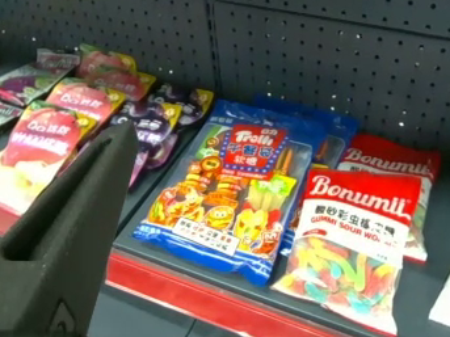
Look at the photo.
Q1. Suppose the camera faces due south. Is the blue gummy pack at (219, 214) on the east or west side of the red gummy pack at (360, 205)?
[A] west [B] east
A1. B

Q2. Using pixel coordinates with the origin at the top-left corner, does the blue gummy pack at (219, 214) have a larger x value than the red gummy pack at (360, 205)?
[A] yes [B] no
A2. B

